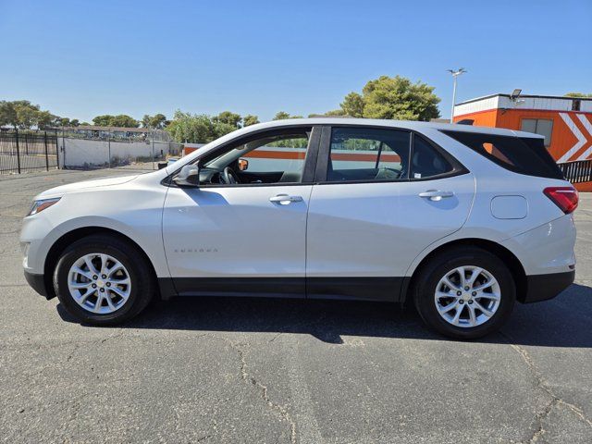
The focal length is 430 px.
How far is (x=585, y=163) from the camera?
1617cm

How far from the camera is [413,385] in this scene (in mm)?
2916

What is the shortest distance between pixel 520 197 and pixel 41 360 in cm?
382

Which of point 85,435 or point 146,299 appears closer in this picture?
point 85,435

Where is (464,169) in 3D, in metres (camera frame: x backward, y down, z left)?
(-3.49, -0.42, -1.36)

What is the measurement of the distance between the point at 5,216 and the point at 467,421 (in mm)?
9209

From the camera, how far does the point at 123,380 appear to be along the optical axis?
9.46 feet

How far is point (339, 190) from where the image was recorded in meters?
3.47

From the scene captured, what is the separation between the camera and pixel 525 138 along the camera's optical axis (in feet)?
12.0

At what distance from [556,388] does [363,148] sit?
2.36 m

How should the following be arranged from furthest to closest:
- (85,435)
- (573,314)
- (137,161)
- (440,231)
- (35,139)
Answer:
(137,161)
(35,139)
(573,314)
(440,231)
(85,435)

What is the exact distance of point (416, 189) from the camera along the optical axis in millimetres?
3449

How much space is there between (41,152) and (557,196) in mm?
31675

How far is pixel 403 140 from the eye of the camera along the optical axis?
3.64 m

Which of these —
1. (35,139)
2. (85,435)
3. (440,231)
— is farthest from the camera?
(35,139)

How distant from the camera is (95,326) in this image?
370 cm

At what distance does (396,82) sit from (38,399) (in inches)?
1560

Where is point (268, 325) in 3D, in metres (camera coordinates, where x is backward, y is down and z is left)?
(-3.81, 0.91, 0.24)

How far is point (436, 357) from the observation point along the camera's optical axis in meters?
3.30

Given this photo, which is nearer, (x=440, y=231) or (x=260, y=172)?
(x=440, y=231)

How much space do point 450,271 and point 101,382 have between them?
268cm

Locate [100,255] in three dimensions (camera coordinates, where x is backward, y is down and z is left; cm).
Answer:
(-356, 28, 161)

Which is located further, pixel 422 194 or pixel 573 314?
pixel 573 314
